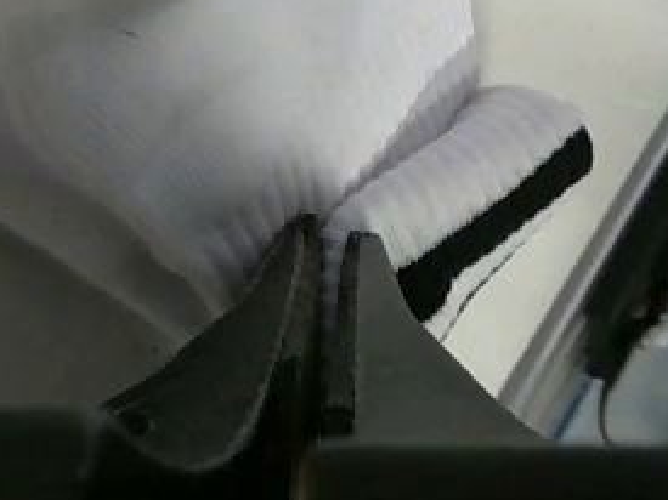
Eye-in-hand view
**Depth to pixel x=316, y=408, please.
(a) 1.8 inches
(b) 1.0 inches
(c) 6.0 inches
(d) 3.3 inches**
d

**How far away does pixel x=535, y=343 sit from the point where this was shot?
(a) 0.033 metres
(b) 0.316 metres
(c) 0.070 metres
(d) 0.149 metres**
b

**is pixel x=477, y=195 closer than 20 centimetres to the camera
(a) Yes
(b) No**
a

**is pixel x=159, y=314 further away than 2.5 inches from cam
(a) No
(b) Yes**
b

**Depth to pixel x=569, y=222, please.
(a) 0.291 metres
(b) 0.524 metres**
a

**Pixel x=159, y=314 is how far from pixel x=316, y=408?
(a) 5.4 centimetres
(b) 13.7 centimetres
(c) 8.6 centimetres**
a

